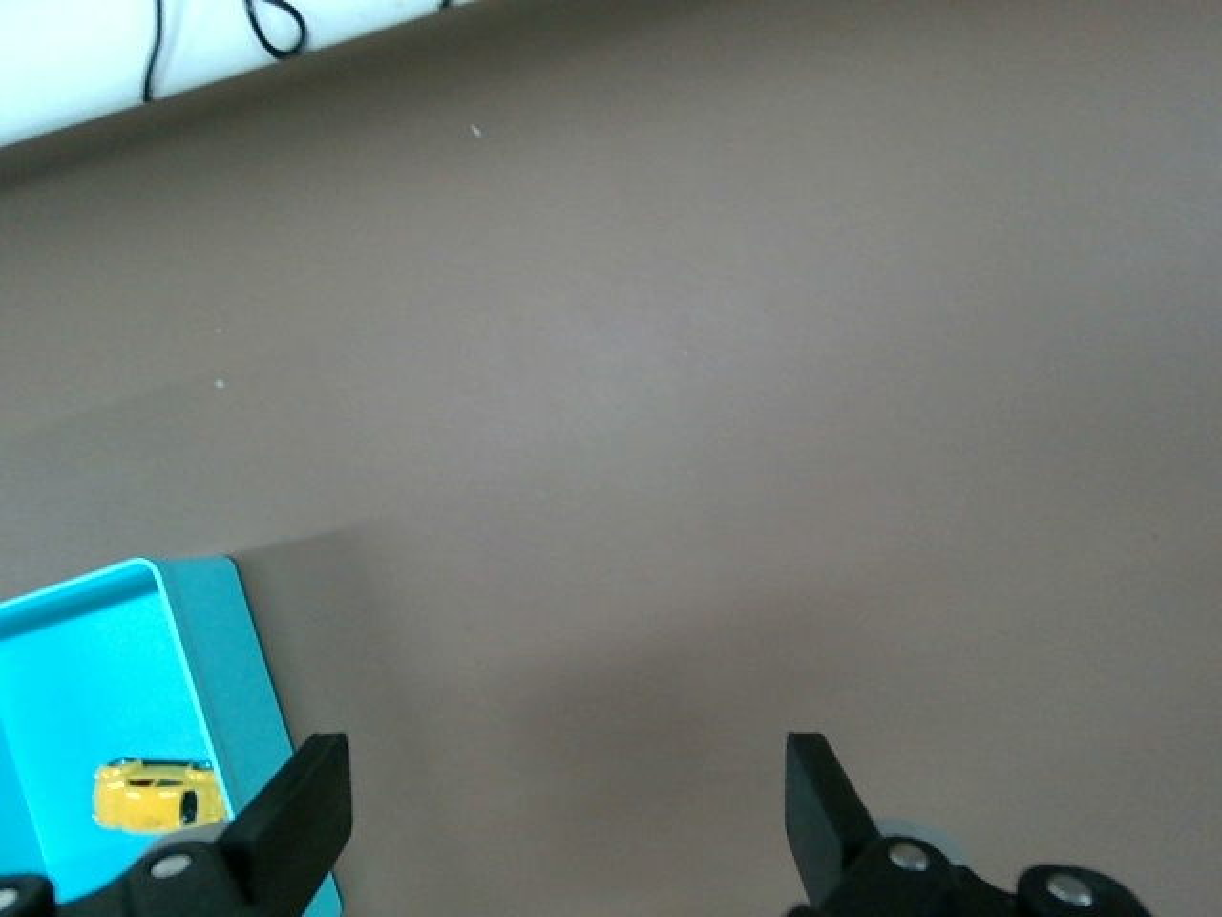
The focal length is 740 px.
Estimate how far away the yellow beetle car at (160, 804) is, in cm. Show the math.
Actual size: about 5.1 cm
Endpoints: (160, 761), (160, 831)
Size in pixels = 831 - 761 = 70 px
Distance from the camera = focal length * actual size / size in pixels = 740 * 5.1 / 70 = 53.9 cm
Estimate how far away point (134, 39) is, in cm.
53.5
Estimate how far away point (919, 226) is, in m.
0.552
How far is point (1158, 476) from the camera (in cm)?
54.5
